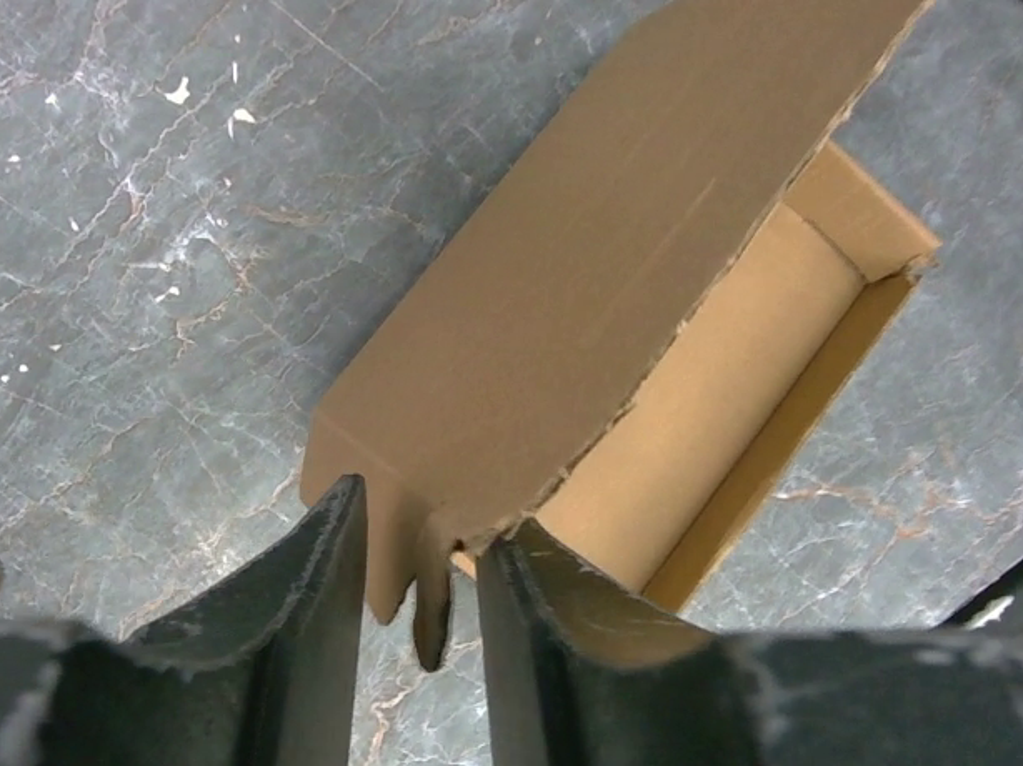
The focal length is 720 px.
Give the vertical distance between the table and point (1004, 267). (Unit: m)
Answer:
0.000 m.
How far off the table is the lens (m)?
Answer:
0.278 m.
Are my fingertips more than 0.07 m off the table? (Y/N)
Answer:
Y.
